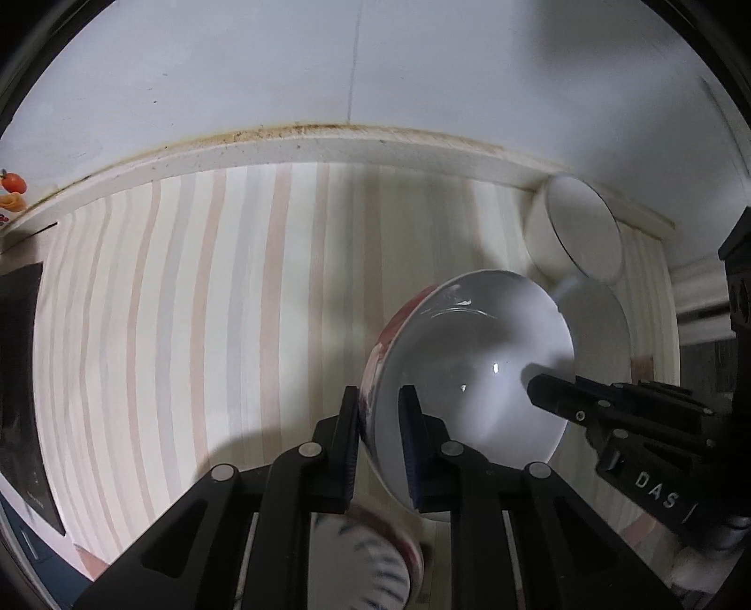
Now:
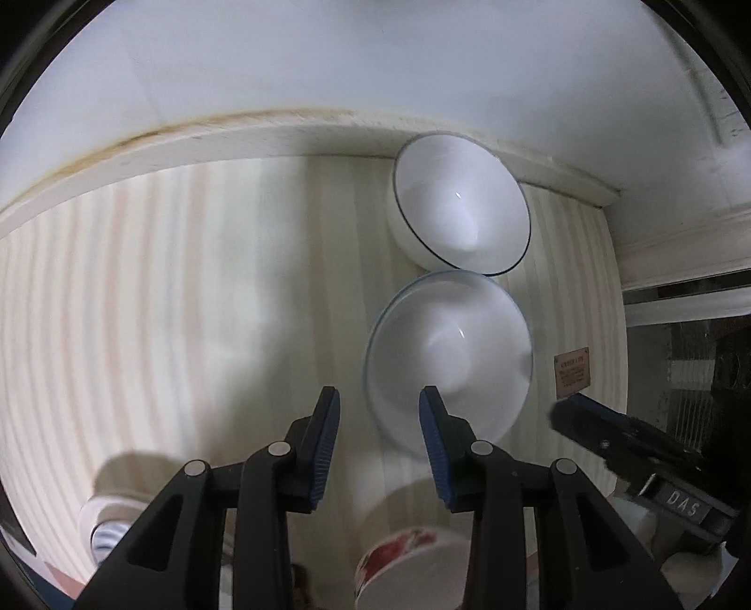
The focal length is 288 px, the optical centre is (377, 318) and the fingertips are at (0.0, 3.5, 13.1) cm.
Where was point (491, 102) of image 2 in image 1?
[596, 154]
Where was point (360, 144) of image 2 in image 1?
[506, 175]
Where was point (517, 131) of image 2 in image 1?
[608, 176]
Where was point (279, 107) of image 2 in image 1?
[452, 133]
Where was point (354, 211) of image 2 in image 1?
[503, 228]
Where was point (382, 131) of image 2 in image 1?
[523, 167]
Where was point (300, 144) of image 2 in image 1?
[462, 167]
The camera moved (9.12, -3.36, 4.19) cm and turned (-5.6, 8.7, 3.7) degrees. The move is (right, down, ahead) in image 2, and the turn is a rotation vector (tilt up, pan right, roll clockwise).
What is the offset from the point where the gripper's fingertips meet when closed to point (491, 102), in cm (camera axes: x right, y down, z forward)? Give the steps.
In image 1: (596, 154)
Lens distortion: too large to triangulate
Depth by eye ≈ 15.8 cm
Right of the camera ≈ 8.5 cm
Down from the camera ≈ -16.1 cm
Offset = (right, down, depth) - fingertips = (8.5, -16.1, 15.8) - (0.0, 3.5, 13.1) = (8.5, -19.6, 2.7) cm
If I closed now, would that point be between the fingertips? no
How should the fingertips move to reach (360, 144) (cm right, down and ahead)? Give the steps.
In image 1: (506, 175)
Lens distortion: too large to triangulate
Depth by eye ≈ 19.6 cm
Right of the camera ≈ -1.4 cm
Down from the camera ≈ -13.6 cm
Offset = (right, down, depth) - fingertips = (-1.4, -13.6, 19.6) - (0.0, 3.5, 13.1) = (-1.4, -17.1, 6.5) cm
If I closed now, would that point be between the fingertips? no
